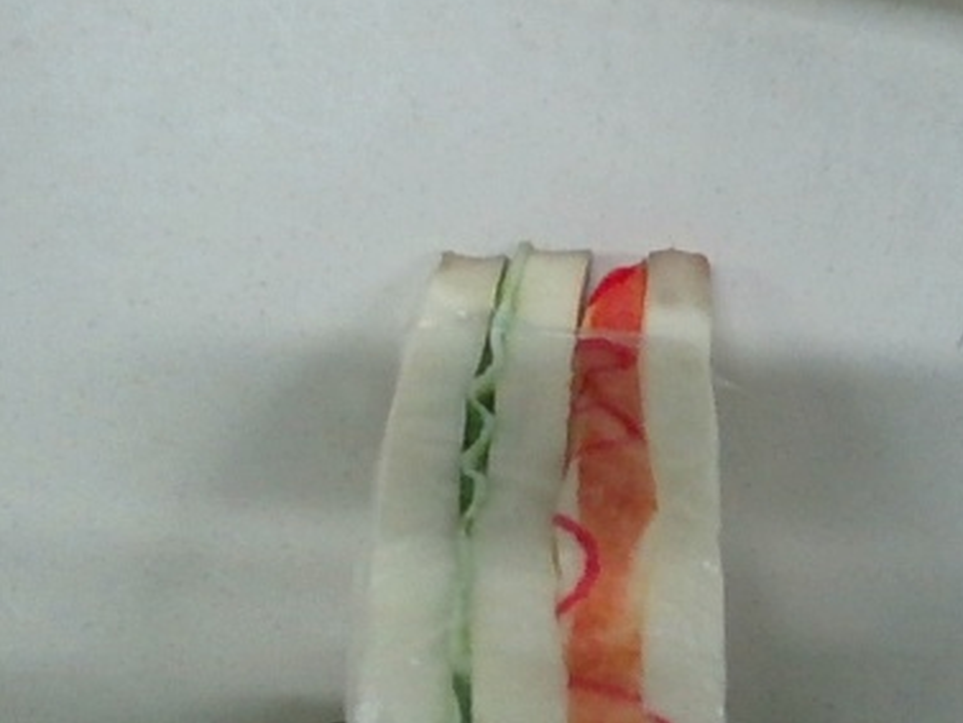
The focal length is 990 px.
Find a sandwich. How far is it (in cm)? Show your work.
Location: (547, 593)
Opposite edges: (352, 647), (723, 657)
Size in the image = √((723 − 352)² + (657 − 647)²) = 371 px
Physical size ≈ 5.0 cm
Depth = focal length × physical size ÷ size in the image = 990 × 5.0 ÷ 371 = 13.3 cm
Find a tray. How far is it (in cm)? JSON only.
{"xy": [98, 210], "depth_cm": 16.3}
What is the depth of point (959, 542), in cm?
19.3
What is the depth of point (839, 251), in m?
0.18
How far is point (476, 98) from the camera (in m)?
0.17
